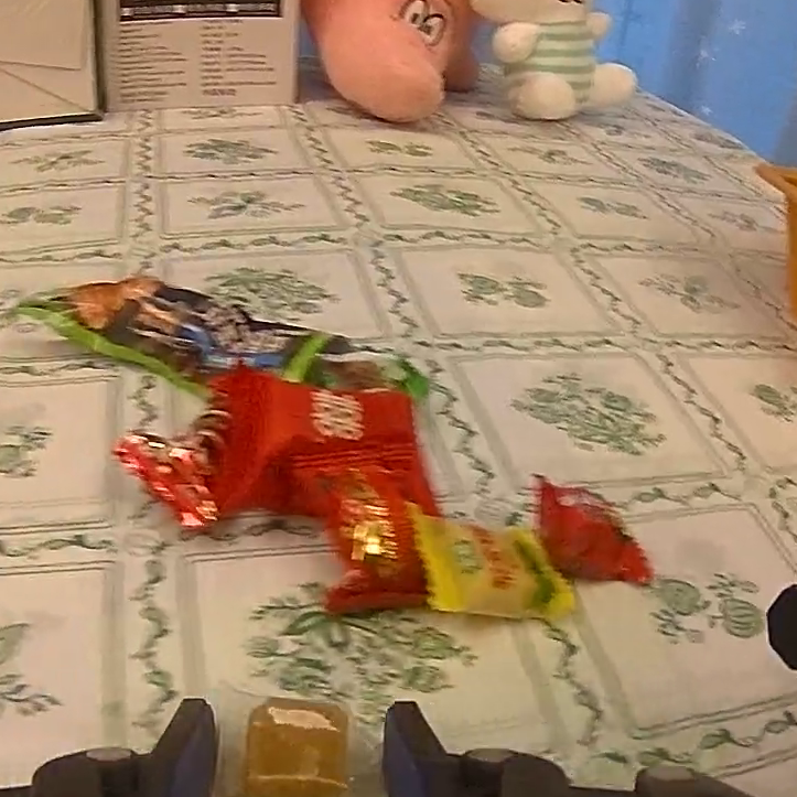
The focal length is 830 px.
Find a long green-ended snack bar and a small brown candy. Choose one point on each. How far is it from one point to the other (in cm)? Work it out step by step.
Long green-ended snack bar: at (204, 336), depth ≈ 26.6 cm
Small brown candy: at (298, 750), depth ≈ 15.7 cm
Gap across the image ≈ 11.0 cm
Depth gap = 26.6 − 15.7 = 10.9 cm
Total distance = √(gap across the image² + depth gap²) = √(11.0² + 10.9²) = 15.5 cm
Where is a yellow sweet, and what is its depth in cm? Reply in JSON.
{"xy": [496, 573], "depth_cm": 19.9}
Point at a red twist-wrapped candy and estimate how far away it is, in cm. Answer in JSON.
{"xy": [590, 535], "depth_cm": 20.8}
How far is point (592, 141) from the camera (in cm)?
51.5
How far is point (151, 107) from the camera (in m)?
0.507
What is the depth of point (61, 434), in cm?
25.2
